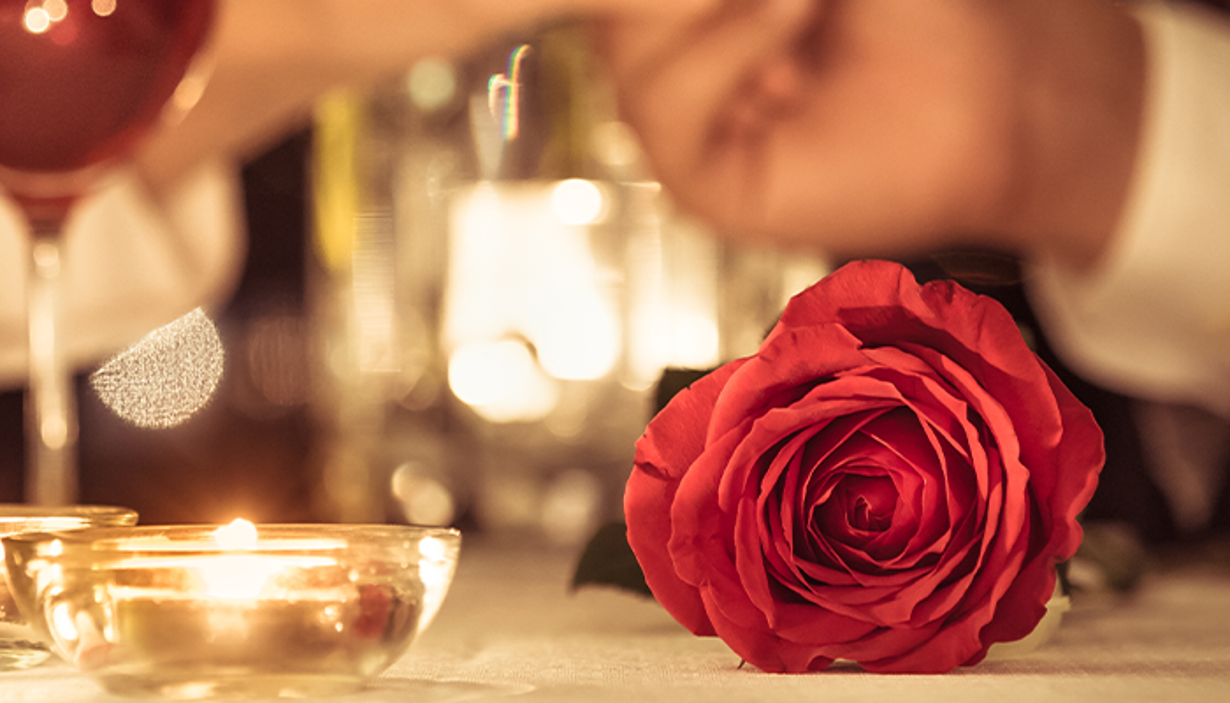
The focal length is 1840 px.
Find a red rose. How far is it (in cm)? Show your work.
Position in the image: (867, 484)
Endpoints: (635, 550), (1092, 417)
Apparent size = sqrt((1092 - 635)^2 + (550 - 417)^2) = 476 px
Real size: about 8.8 cm
Distance = focal length * real size / apparent size = 1840 * 8.8 / 476 = 34.0 cm
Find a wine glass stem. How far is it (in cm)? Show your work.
Position in the image: (48, 378)
Endpoints: (44, 224), (51, 501)
Apparent size = sqrt((51 - 44)^2 + (501 - 224)^2) = 277 px
Real size: about 6.7 cm
Distance = focal length * real size / apparent size = 1840 * 6.7 / 277 = 44.5 cm
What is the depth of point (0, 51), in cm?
40.9
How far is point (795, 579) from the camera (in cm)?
34.3
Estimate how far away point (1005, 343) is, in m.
0.334
